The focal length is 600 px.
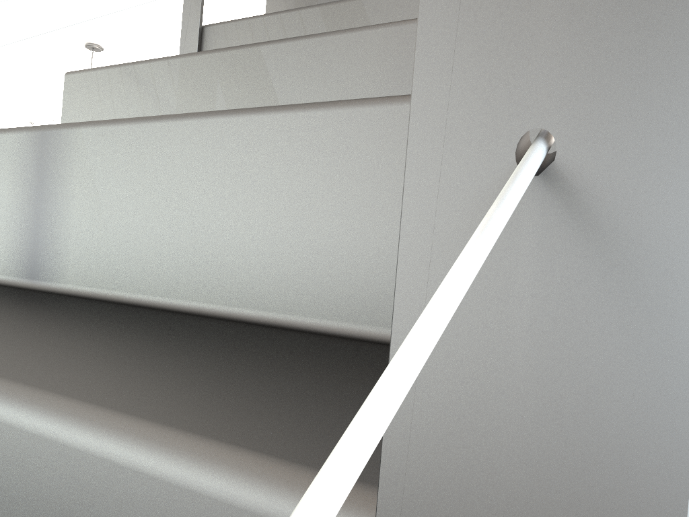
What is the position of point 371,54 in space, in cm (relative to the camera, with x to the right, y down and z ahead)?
(3, -25, 69)

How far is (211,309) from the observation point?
471 mm

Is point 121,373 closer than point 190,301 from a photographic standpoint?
Yes

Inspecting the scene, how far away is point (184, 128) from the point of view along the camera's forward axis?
0.49 meters

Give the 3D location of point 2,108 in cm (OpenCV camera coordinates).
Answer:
(-239, -116, 417)

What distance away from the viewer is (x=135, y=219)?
521 millimetres

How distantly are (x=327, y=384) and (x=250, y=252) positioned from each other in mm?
235

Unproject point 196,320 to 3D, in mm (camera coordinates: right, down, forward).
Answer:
(-107, 34, 431)

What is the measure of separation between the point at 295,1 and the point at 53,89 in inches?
122

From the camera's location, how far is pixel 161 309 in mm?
491

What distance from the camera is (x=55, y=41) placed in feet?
9.58

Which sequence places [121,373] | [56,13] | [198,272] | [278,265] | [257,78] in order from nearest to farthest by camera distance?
[121,373] → [278,265] → [198,272] → [257,78] → [56,13]

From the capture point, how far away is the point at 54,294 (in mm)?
553

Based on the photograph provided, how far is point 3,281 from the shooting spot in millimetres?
615

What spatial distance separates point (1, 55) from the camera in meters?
3.22

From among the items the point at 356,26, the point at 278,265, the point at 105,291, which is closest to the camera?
the point at 278,265

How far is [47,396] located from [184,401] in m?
0.04

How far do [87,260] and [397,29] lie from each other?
414mm

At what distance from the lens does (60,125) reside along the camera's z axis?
1.91 feet

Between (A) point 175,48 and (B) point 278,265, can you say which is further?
(A) point 175,48

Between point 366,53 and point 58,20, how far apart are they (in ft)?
8.20

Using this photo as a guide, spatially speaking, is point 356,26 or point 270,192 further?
point 356,26

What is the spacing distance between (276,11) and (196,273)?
109cm
